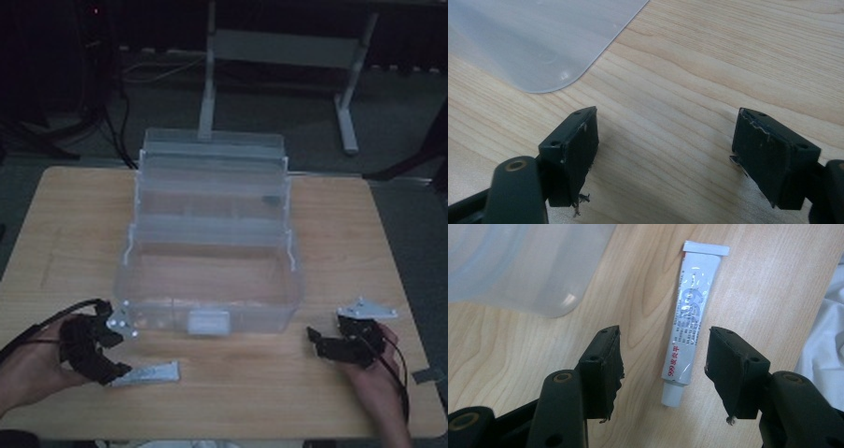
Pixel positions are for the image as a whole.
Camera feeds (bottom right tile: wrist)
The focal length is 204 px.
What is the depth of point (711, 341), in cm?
10.1
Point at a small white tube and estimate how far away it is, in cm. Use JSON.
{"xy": [686, 315], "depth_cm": 15.0}
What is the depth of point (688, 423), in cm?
16.1
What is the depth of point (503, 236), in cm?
7.4
